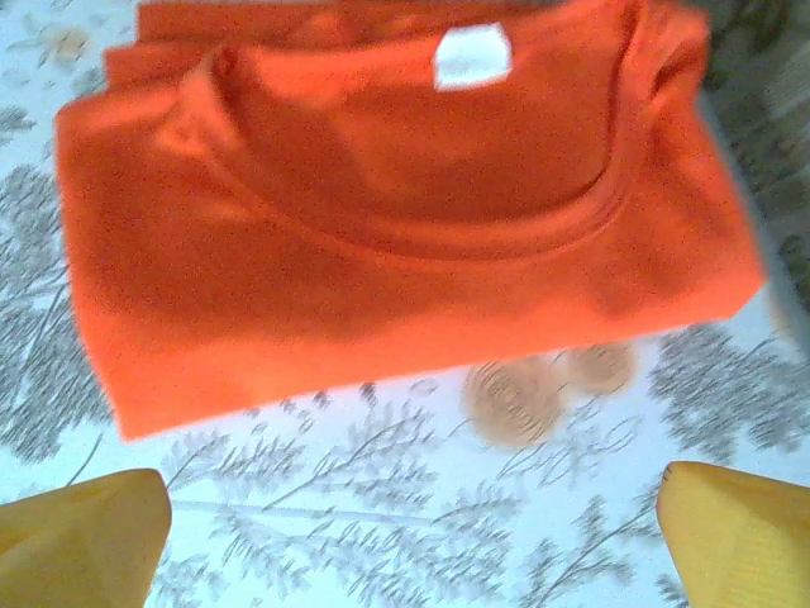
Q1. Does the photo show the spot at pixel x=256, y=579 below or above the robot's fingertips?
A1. The spot at pixel x=256, y=579 appears below the robot's fingertips in the photo.

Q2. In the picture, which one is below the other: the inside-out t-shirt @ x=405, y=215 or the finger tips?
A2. The finger tips appear below the inside-out t-shirt @ x=405, y=215 in the picture.

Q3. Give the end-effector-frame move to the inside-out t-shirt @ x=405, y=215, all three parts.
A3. Relative to the gripper's fingertips, the inside-out t-shirt @ x=405, y=215 is positioned 0.2 cm to the left, 2.9 cm up and 9.0 cm forward.

